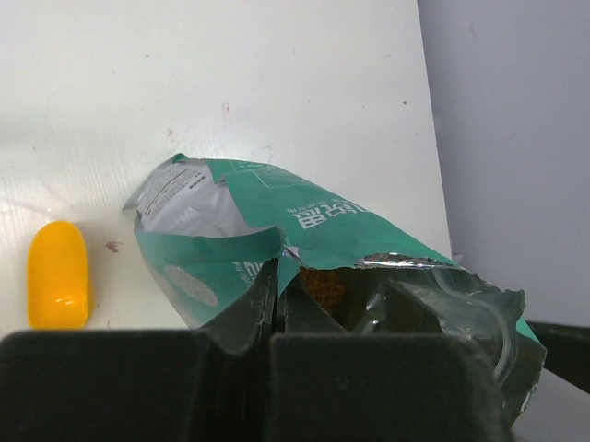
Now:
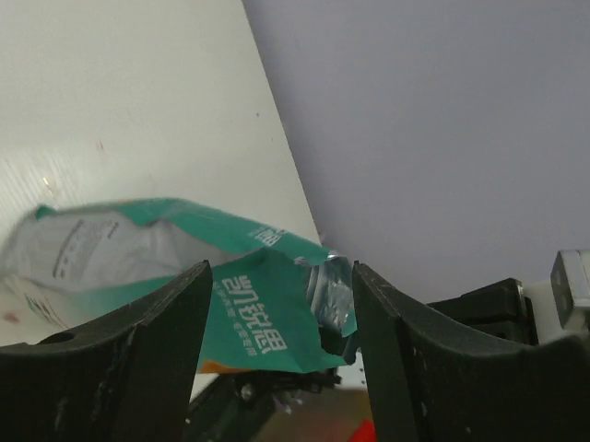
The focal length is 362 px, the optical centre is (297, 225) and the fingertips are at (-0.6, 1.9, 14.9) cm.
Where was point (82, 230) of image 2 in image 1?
[180, 177]
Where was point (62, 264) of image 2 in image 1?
[152, 204]
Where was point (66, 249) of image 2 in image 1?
[162, 191]
